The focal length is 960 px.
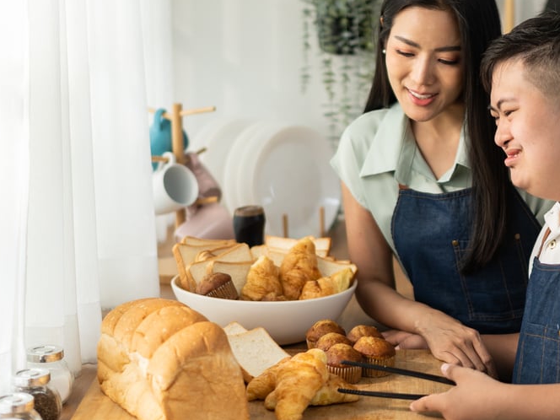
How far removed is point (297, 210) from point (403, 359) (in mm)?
1186

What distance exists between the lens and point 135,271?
177 cm

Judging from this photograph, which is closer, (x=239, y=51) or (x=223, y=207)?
(x=223, y=207)

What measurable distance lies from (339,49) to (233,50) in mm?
340

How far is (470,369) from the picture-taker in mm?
1326

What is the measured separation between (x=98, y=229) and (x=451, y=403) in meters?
0.78

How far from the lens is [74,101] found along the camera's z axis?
62.1 inches

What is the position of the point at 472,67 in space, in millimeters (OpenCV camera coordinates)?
(325, -239, 1600)

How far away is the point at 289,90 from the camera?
9.95ft

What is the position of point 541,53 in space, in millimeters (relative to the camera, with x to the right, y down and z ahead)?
(350, -210, 1269)

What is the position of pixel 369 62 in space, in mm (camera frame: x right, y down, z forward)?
(280, -459, 2979)

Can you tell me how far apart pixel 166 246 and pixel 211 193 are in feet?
0.80

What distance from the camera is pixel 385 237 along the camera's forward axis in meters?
1.82

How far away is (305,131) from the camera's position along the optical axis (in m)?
2.73

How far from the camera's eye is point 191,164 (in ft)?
7.81

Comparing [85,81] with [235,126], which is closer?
[85,81]

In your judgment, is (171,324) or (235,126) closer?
(171,324)

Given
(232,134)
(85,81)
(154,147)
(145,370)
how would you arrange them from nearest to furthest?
(145,370)
(85,81)
(154,147)
(232,134)

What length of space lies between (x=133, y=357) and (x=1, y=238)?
0.24 metres

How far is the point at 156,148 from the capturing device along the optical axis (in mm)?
2349

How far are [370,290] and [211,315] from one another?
315 millimetres

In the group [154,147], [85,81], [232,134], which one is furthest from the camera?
[232,134]

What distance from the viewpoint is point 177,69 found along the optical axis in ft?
10.0
